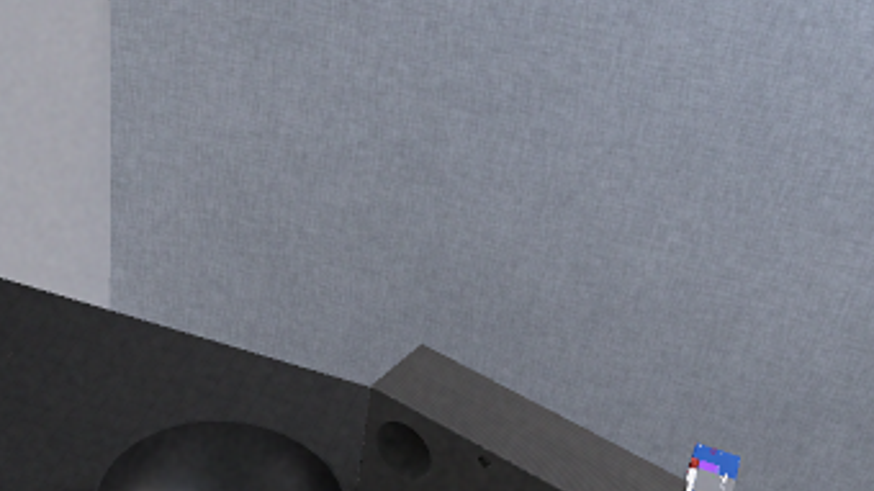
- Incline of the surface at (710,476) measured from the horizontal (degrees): 0
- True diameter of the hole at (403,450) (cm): 4.2
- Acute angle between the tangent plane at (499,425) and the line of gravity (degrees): 90
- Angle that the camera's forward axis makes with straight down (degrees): 56
